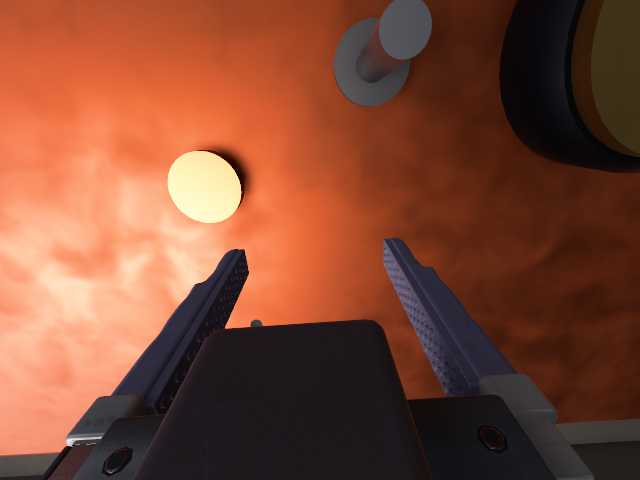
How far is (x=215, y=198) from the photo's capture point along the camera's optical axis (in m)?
0.237

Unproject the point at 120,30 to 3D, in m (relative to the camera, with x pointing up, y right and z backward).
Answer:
(0.150, -0.143, -0.202)

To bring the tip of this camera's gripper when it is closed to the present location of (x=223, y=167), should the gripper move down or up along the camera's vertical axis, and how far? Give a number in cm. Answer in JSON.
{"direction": "up", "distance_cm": 6.8}

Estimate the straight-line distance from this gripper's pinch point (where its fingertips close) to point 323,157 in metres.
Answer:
0.105

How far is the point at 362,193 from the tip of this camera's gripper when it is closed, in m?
0.104

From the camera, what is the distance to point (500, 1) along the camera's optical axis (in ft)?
0.650

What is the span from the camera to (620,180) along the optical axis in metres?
0.247

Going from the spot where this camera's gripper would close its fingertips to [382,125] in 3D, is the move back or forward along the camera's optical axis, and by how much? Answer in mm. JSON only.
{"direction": "forward", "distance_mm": 60}

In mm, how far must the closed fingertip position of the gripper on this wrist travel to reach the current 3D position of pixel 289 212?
97

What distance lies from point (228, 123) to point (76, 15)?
121mm

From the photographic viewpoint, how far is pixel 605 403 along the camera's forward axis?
355 mm

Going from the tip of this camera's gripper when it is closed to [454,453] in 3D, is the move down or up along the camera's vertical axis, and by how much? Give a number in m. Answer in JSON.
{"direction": "down", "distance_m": 0.027}

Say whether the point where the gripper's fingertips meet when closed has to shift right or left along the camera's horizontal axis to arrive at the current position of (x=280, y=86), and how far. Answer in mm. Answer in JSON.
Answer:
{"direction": "left", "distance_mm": 27}

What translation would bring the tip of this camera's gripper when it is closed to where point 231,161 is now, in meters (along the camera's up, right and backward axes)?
(0.075, -0.071, -0.068)

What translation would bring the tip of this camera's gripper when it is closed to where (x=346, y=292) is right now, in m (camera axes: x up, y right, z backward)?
(-0.044, 0.030, -0.120)

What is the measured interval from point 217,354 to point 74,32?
280mm

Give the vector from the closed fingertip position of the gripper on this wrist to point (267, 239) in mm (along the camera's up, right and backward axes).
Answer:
(10, -46, -97)

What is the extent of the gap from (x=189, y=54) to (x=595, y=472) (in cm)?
257.4

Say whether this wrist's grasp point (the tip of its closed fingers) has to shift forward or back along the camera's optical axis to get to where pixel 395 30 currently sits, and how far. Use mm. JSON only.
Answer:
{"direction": "back", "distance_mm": 39}

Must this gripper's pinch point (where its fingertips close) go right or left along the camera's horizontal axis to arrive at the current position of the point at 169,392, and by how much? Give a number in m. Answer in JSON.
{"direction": "left", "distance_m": 0.040}
